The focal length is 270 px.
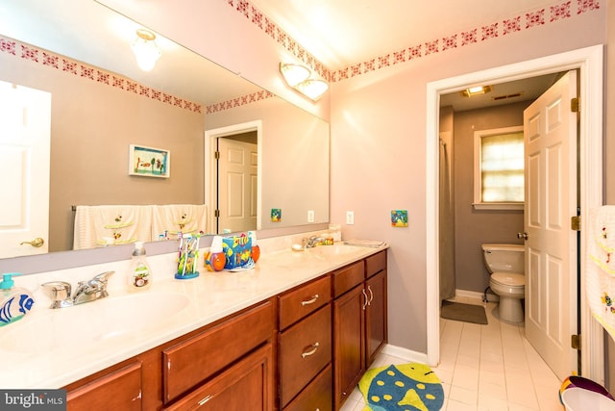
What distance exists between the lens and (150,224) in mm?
1193

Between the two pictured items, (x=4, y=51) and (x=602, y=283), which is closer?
(x=4, y=51)

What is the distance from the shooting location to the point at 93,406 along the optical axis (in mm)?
548

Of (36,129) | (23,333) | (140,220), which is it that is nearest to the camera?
(23,333)

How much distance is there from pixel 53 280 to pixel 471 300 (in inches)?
152

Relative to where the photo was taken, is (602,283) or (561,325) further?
(561,325)

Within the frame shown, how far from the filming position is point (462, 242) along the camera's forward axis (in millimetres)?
3488

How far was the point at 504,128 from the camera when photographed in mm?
3260

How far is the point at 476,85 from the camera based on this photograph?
6.17ft

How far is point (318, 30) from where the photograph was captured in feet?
6.20

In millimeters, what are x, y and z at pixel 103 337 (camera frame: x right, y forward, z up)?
(-635, 837, -409)

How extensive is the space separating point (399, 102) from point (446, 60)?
41 centimetres

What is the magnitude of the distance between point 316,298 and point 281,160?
1.10 meters

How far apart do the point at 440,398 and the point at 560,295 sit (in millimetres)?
1072

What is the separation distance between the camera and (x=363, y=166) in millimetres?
2277

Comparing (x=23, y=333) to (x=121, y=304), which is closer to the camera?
(x=23, y=333)

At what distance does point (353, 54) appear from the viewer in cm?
218

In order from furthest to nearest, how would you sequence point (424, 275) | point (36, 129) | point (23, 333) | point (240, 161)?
1. point (424, 275)
2. point (240, 161)
3. point (36, 129)
4. point (23, 333)

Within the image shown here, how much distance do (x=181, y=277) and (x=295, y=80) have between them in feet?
5.01

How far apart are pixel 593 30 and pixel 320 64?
172cm

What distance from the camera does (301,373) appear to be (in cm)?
116

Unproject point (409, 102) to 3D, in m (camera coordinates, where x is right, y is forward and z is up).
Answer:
(0.79, 2.07, 0.79)

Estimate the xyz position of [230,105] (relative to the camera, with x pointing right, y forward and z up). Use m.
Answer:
(-0.44, 1.54, 0.57)
